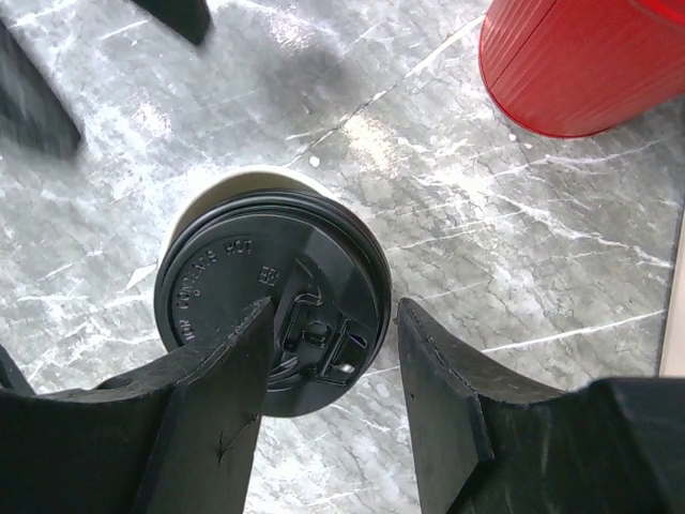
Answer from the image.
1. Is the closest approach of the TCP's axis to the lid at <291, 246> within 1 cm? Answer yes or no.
no
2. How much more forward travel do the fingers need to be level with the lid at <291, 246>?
about 0.5 in
